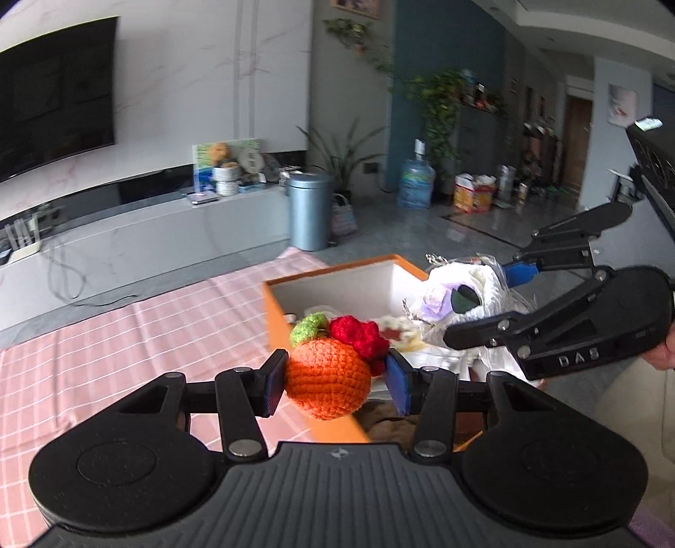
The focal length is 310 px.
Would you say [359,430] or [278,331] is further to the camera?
[278,331]

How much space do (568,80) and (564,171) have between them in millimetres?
1747

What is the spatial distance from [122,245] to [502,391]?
157.7cm

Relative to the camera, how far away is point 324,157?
2.022m

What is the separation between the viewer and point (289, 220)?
177.7cm

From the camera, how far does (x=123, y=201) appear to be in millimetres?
1342

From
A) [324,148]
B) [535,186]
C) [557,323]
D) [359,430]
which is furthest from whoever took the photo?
[535,186]

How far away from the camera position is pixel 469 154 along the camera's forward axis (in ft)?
8.339

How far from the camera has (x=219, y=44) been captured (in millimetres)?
1260

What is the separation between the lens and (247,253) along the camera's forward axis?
1.659 metres

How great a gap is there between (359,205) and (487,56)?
8.395ft

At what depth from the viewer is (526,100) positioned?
3.529 meters

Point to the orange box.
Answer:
[314,426]

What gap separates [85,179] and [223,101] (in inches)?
34.10

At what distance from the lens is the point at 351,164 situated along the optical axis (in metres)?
2.159

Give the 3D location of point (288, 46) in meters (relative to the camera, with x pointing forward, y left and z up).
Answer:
(1.498, 0.309, 1.443)

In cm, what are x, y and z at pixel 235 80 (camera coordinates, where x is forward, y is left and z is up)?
(143.0, 58.1, 113.5)

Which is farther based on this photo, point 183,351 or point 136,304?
point 136,304
